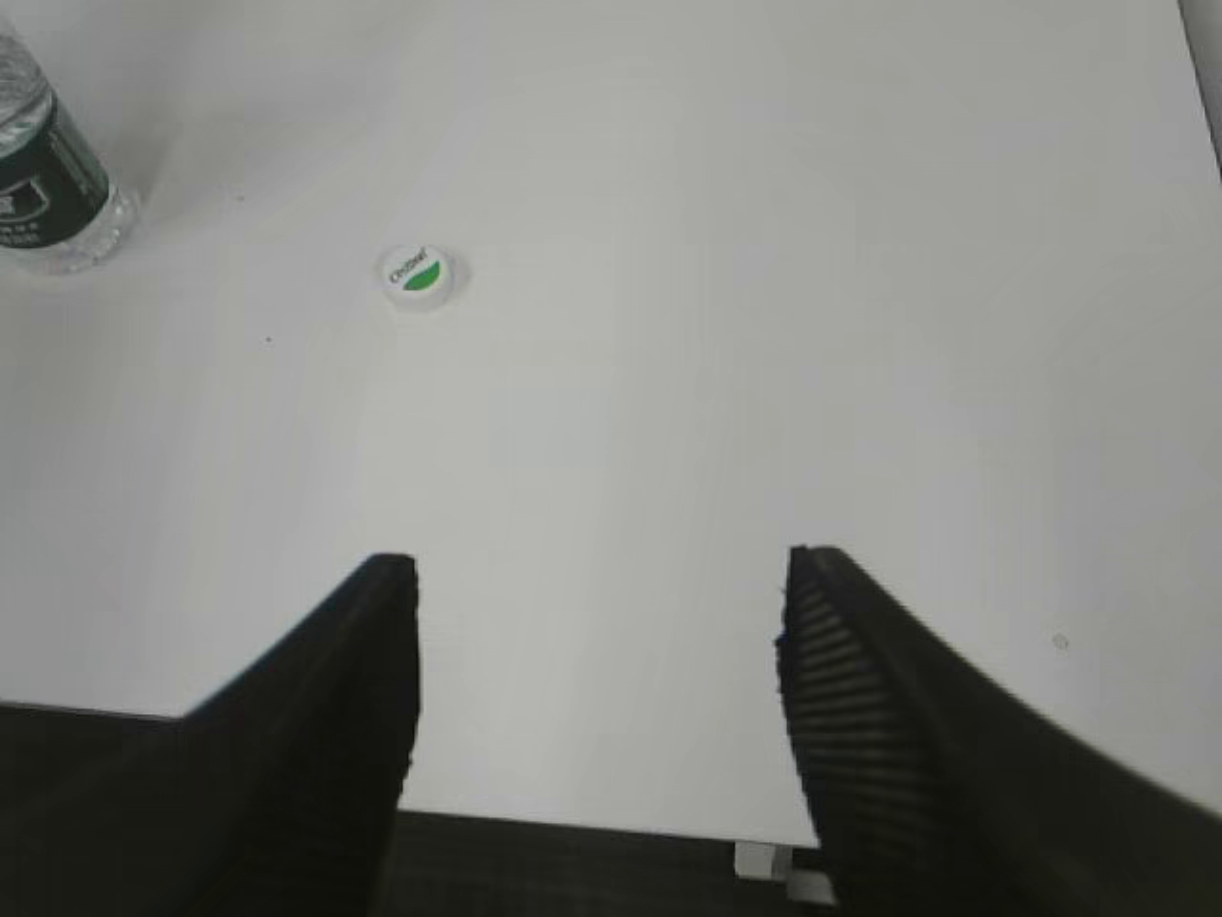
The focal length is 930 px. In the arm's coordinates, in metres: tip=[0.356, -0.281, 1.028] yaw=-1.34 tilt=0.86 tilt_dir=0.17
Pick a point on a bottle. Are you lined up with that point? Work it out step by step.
Bottle: at (65, 214)
Going straight down, the gripper lands at: (551, 780)
Gap right in the picture ~ -0.207 m
Gap up in the picture ~ 0.222 m
Picture right, in the arm's axes = (cos(yaw), sin(yaw)) = (cos(-1.34), sin(-1.34)) = (0.229, -0.973)
Picture up, in the arm's axes = (-sin(yaw), cos(yaw)) = (0.973, 0.229)
Move = gap right * picture right + gap up * picture up = -0.207 * (0.229, -0.973) + 0.222 * (0.973, 0.229) = (0.169, 0.252) m
Goal = tip + move = (0.356, -0.281) + (0.169, 0.252) = (0.525, -0.029) m
Length of the move = sqrt(0.169**2 + 0.252**2) = 0.303 m
Lined up (within 0.02 m)? 0.303 >= 0.02, so no
